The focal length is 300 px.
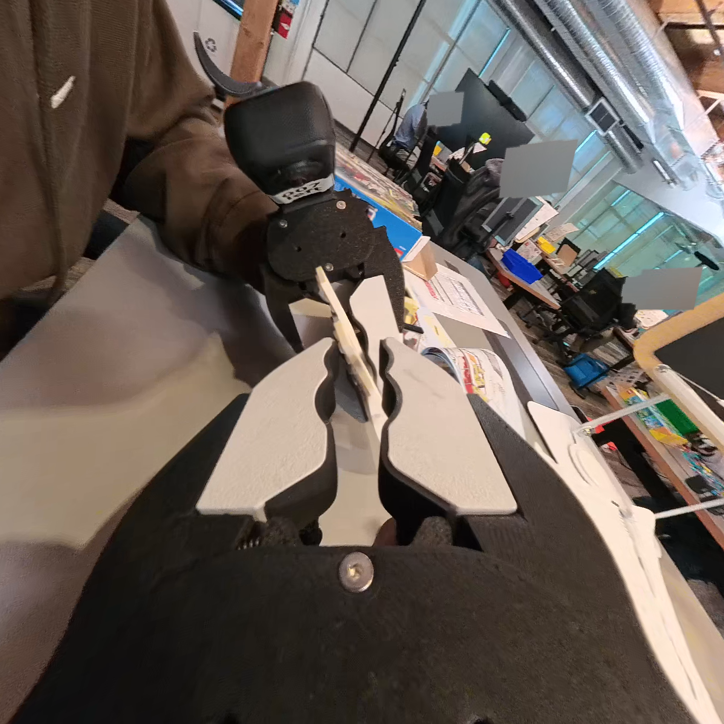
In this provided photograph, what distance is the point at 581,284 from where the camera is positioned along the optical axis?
4291 millimetres

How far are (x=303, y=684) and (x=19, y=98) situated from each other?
9.63 inches

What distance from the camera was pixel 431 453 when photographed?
2.96 inches

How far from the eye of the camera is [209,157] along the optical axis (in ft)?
0.91

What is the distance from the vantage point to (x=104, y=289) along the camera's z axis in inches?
9.21

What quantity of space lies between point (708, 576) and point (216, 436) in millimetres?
1880

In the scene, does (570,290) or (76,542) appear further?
(570,290)

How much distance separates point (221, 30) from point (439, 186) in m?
2.38

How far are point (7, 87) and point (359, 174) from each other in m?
0.51

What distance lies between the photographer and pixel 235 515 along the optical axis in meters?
0.06

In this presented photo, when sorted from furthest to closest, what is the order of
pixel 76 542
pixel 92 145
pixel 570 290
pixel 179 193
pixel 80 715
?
1. pixel 570 290
2. pixel 179 193
3. pixel 92 145
4. pixel 76 542
5. pixel 80 715

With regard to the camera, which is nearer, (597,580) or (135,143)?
(597,580)

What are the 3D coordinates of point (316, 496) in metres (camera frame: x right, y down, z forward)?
(-0.011, 0.032, 0.071)

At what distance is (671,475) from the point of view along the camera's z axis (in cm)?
122.8

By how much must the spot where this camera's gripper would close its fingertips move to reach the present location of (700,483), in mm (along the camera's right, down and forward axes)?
(1329, 484, 1046)

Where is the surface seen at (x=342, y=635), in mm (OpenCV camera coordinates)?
(-3, 39, 43)

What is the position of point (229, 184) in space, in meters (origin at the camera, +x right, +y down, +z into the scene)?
(-0.117, -0.156, 0.267)

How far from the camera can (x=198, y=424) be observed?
0.682ft

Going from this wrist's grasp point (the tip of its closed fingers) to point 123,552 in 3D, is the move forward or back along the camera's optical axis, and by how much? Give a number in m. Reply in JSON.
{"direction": "back", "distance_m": 0.088}

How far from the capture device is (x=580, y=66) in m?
4.87

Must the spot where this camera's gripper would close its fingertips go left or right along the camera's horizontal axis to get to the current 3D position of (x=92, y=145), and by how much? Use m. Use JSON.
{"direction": "left", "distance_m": 0.190}

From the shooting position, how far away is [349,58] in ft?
15.85

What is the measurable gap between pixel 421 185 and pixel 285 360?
364.8 cm

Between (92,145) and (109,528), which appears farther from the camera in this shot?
(92,145)

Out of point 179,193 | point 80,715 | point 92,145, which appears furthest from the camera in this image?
point 179,193

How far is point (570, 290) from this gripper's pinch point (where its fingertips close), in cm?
515.7

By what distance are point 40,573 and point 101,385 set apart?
0.328 feet
